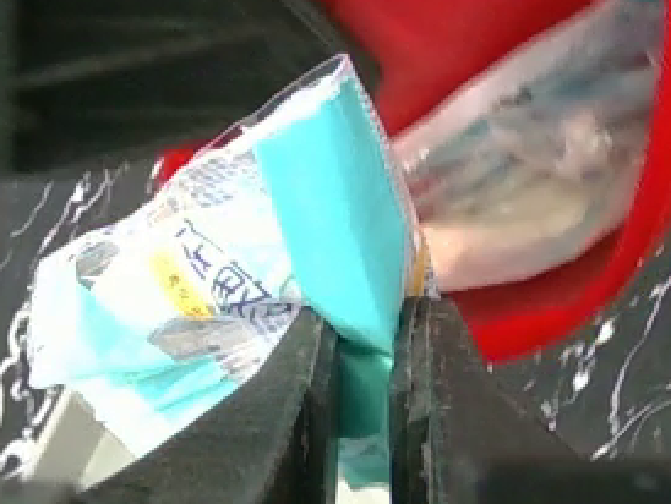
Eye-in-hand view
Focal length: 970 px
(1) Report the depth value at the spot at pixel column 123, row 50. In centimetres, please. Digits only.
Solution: 16.8
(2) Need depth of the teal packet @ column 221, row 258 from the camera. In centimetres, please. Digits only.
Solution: 13.5
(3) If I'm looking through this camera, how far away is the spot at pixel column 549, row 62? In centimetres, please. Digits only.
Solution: 19.5
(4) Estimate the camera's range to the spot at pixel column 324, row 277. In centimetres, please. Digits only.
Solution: 12.8
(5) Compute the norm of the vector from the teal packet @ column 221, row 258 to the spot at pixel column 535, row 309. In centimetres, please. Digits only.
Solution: 9.4
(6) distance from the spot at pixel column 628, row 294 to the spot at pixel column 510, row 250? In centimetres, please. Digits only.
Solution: 19.4
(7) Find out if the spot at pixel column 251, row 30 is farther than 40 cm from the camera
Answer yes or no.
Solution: no
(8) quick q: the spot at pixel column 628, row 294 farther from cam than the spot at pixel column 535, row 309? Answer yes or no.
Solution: yes
